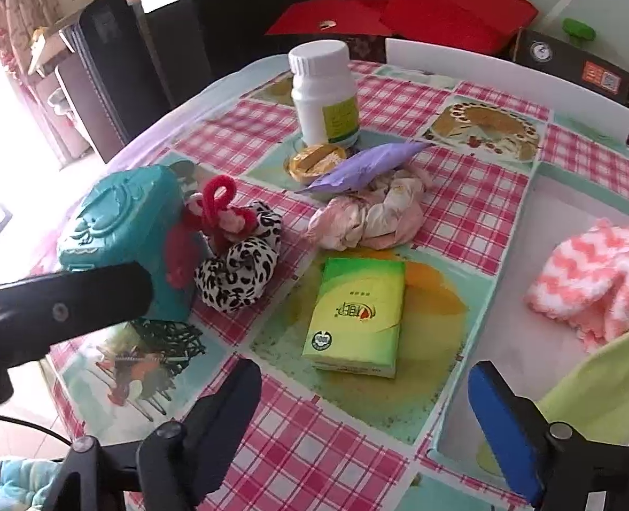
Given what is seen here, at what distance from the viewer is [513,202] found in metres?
0.227

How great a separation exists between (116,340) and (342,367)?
0.589 feet

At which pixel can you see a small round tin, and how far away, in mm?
(316, 160), 273 mm

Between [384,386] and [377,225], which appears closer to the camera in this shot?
[384,386]

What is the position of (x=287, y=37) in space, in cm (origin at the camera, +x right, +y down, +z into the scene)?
(-8.6, -53.4, 67.7)

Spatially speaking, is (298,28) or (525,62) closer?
(525,62)

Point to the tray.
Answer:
[515,246]

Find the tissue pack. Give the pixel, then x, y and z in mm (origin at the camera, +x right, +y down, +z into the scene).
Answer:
[356,315], at (21, 31, 166)

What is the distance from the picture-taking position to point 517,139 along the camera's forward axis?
0.278 metres

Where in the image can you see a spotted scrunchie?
(241,266)

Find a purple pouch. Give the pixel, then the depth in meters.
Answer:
[367, 168], 0.221 meters

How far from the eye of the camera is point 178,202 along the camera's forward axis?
0.637ft

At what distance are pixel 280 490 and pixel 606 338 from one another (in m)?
0.201

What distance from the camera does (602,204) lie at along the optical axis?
0.187 m

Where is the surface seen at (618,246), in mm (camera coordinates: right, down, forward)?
(175, -9, 131)

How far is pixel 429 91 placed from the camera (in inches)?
13.90

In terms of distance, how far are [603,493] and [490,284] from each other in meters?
0.153

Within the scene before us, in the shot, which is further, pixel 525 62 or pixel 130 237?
pixel 525 62

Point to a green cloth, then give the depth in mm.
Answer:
(618, 384), 111 mm

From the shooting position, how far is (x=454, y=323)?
0.176 meters

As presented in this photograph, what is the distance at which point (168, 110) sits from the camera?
0.693 metres

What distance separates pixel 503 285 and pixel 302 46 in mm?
254

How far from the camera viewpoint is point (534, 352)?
0.149 m
